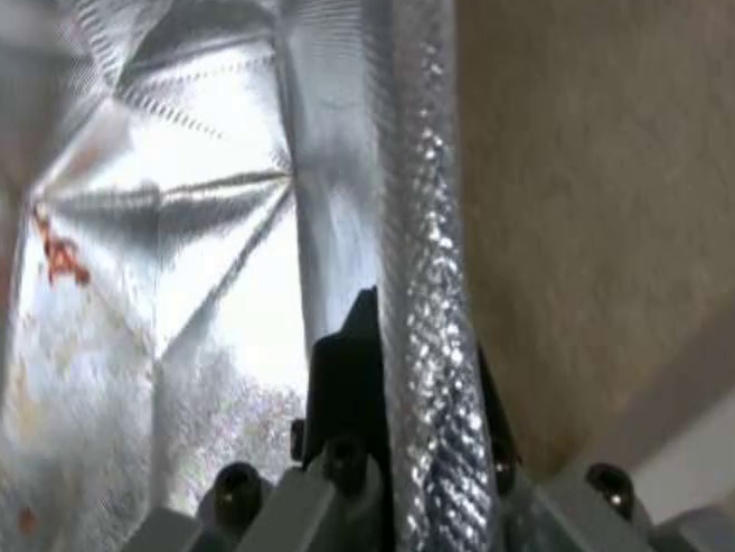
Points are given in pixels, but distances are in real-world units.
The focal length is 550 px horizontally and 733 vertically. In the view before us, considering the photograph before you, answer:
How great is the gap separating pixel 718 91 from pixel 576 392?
1.059ft

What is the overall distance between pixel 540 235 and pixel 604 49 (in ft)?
0.69

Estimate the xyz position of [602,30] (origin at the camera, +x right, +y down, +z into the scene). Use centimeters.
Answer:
(22.8, -17.8, 54.4)

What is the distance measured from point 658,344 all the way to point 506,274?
110mm

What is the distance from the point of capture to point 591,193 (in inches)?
17.39

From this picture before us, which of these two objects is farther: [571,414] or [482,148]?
[482,148]

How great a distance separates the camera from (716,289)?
0.42 metres

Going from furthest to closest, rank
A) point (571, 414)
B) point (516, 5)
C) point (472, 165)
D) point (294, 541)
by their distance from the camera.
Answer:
point (516, 5) > point (472, 165) > point (571, 414) > point (294, 541)

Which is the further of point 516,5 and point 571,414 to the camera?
point 516,5

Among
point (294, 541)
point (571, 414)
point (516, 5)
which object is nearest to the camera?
point (294, 541)

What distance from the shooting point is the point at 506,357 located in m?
0.36

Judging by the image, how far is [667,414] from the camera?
21.5 centimetres

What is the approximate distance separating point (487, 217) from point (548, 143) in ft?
0.31

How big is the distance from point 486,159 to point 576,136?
0.09 m

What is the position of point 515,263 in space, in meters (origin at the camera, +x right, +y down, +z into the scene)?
(0.105, -0.006, 0.395)

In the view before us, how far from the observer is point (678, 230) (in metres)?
0.44

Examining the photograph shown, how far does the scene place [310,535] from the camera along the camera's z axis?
0.253 ft

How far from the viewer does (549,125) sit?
18.53 inches

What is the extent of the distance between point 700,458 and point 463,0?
0.42 metres

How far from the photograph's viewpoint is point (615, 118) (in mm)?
489

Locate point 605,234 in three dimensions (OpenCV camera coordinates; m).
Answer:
(0.181, -0.023, 0.423)

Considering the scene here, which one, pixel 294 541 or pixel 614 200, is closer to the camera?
pixel 294 541

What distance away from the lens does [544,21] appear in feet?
1.76
